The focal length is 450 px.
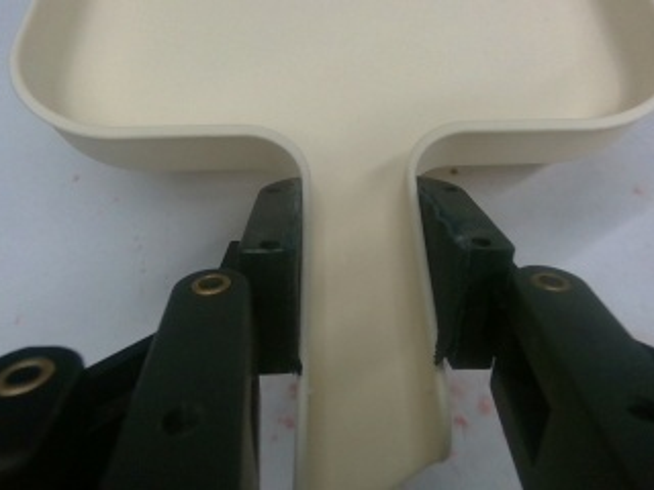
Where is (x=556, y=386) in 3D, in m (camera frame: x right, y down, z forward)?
(0.030, 0.019, 0.057)

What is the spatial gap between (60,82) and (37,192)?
6.0 cm

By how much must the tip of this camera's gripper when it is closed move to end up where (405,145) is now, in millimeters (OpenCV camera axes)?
(13, -21, 6)

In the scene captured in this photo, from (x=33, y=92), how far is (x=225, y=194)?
61mm

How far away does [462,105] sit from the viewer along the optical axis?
4.72 inches

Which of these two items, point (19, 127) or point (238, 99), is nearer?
point (238, 99)

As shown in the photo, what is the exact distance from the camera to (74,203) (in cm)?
15.8

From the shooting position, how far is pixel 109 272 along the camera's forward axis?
149mm

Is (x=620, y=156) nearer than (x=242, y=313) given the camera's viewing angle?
No

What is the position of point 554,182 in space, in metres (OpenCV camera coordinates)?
(0.073, -0.020, 0.141)

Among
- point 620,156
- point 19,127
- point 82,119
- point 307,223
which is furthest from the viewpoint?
point 19,127

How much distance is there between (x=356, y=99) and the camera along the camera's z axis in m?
0.123

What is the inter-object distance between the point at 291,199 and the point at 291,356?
0.106ft

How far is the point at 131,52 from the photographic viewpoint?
5.17 inches

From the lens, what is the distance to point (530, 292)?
0.070 metres

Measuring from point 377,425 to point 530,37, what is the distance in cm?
11.8

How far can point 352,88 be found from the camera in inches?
4.91

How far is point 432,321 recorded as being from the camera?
86 mm

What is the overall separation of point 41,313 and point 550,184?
171 mm

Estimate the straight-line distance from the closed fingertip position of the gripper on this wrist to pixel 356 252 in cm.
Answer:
0.9

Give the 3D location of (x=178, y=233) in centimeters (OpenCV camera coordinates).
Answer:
(-5.0, -0.4, 15.0)

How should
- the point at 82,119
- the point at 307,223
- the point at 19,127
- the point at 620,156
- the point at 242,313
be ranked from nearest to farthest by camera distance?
the point at 242,313 < the point at 307,223 < the point at 82,119 < the point at 620,156 < the point at 19,127

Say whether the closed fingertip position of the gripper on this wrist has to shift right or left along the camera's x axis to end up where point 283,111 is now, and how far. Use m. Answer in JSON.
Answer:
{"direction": "left", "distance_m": 0.019}

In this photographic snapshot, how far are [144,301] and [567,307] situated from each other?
124 mm

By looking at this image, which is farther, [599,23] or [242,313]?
[599,23]

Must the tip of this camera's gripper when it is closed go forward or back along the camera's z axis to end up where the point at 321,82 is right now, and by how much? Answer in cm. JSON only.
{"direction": "forward", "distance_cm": 1.8}

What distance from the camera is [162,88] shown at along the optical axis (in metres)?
0.125
